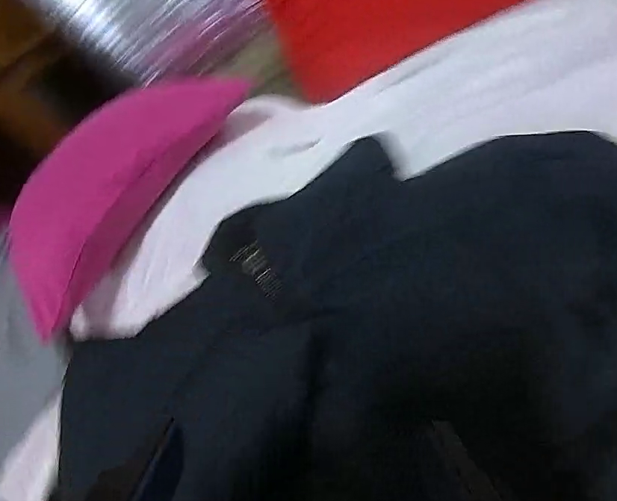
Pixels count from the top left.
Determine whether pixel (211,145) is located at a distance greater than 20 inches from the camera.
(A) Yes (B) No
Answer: (A) Yes
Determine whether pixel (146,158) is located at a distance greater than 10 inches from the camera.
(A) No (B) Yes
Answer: (B) Yes
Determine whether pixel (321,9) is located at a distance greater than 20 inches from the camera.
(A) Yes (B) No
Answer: (A) Yes
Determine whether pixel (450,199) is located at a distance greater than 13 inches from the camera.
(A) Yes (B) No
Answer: (B) No
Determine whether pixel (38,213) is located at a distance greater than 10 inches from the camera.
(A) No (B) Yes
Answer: (B) Yes
